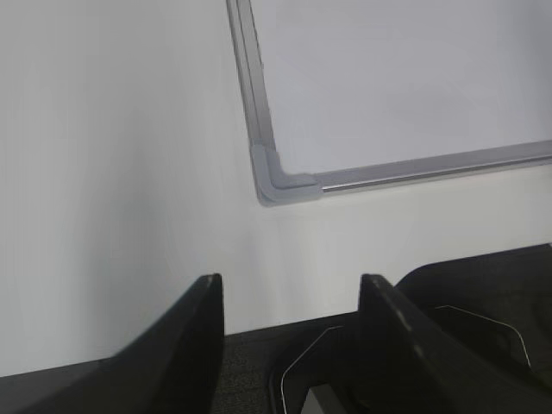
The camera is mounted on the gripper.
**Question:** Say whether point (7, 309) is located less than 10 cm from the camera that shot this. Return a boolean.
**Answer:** false

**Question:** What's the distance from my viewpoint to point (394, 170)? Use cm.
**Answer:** 33.0

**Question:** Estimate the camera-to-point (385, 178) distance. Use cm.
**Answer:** 32.7

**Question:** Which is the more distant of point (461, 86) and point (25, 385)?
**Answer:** point (461, 86)

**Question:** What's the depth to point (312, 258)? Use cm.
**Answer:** 31.6

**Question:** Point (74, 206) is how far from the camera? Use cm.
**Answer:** 31.3

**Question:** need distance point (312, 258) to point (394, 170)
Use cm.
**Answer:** 9.4

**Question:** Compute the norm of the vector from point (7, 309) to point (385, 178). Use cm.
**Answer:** 28.6

